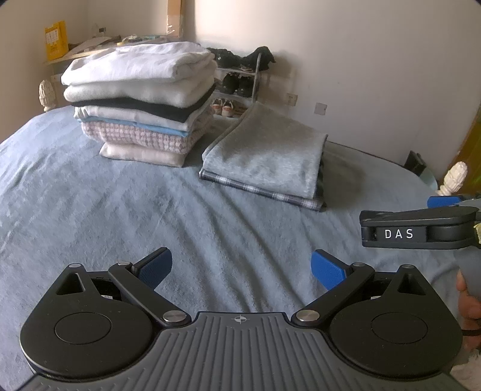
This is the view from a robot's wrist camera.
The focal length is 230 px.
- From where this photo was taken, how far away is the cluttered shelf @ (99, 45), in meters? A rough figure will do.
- 0.99 m
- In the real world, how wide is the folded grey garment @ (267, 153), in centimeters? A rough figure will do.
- 19 cm
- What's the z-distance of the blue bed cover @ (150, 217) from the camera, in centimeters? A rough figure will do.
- 37 cm
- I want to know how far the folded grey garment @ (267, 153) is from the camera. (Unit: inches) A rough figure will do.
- 17 in
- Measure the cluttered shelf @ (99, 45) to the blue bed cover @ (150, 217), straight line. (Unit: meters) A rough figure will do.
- 1.42 m
